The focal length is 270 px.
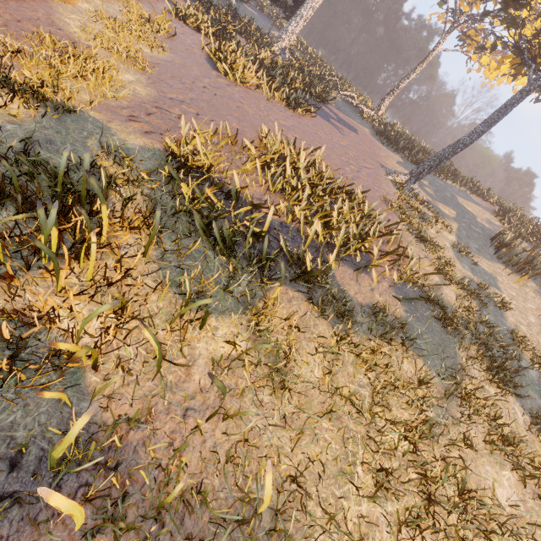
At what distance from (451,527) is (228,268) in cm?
497

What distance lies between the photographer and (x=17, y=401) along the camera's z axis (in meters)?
2.50

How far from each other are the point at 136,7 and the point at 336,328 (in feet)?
58.4

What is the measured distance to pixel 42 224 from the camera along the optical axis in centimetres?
307

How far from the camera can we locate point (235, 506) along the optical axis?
279 cm

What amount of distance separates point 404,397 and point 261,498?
10.8 feet

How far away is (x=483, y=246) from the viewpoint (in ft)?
48.0

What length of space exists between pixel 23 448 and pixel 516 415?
8898mm

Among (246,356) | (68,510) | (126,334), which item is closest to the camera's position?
(68,510)

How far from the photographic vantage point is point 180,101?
8945mm

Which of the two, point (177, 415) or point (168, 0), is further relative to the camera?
point (168, 0)

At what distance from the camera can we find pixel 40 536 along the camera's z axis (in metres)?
1.91

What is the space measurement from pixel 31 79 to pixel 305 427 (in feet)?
28.7

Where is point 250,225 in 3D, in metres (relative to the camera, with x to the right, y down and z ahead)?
(-0.41, -0.93, 5.54)

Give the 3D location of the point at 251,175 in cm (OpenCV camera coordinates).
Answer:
(-54, -269, 765)

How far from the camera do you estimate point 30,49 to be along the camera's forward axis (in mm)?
6711

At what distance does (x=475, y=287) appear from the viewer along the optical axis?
33.9ft

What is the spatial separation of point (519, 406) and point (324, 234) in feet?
20.7

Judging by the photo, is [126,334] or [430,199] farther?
[430,199]

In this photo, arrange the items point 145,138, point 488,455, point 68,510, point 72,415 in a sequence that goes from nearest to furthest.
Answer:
point 68,510 < point 72,415 < point 488,455 < point 145,138

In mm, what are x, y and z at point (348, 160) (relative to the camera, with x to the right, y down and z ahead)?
(4029, -5684, 13938)

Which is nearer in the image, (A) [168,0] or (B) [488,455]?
(B) [488,455]

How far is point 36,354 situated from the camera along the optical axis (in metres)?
2.78
